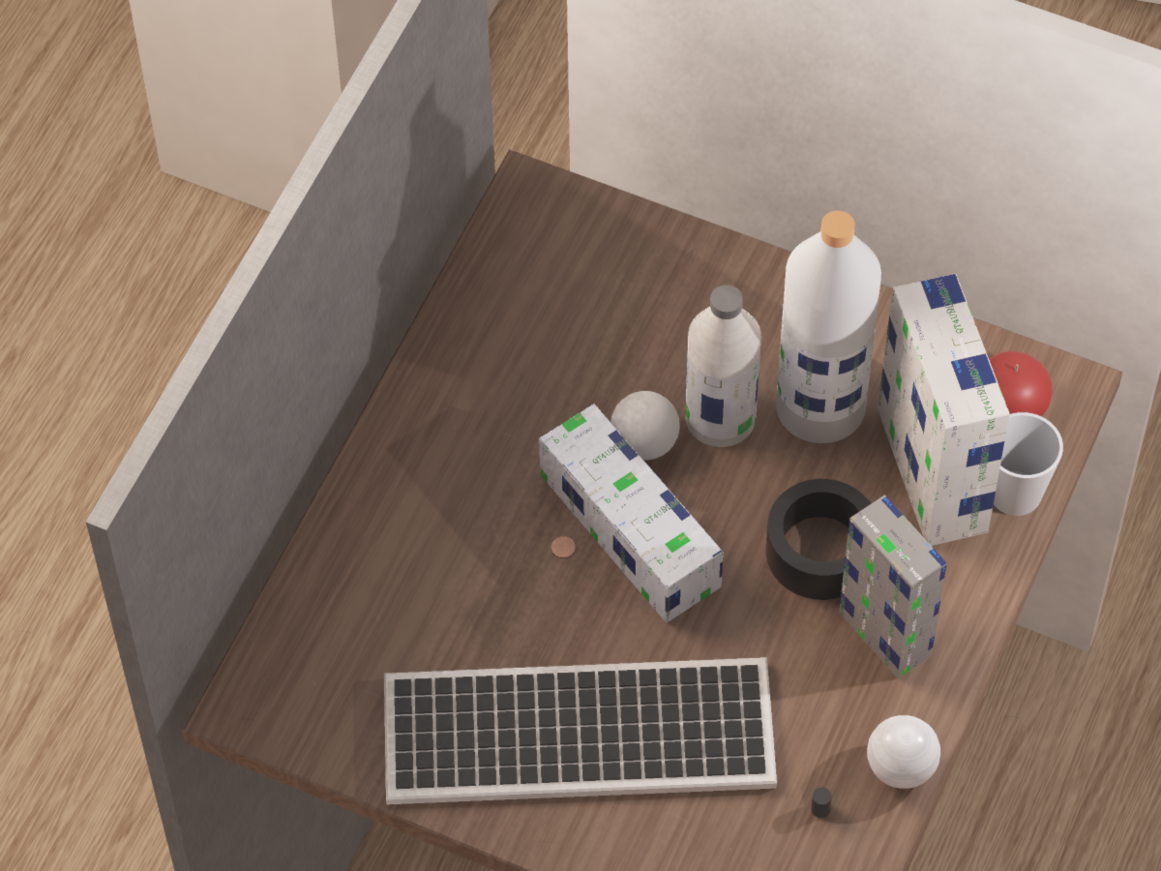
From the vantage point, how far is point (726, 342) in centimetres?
332.0

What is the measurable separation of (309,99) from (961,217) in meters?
1.029

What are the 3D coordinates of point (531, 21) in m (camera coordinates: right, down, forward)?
(-0.066, -0.562, 4.834)

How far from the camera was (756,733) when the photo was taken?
10.765 ft

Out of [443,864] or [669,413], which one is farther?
[443,864]

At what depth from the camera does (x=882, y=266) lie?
3.842 meters

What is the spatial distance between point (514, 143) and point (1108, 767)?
45.93 inches

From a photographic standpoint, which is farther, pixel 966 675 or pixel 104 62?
pixel 104 62

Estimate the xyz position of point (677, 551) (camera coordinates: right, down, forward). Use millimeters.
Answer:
(91, 108, 3321)

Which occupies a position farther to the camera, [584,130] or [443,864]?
[443,864]

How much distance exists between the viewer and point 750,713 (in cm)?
329.1

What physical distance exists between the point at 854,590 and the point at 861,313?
0.257 m

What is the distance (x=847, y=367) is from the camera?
3.349 meters

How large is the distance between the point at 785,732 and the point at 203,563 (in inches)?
22.01

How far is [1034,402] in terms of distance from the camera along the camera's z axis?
3418 mm

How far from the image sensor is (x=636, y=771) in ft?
10.701

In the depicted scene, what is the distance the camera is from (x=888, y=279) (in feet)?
12.652
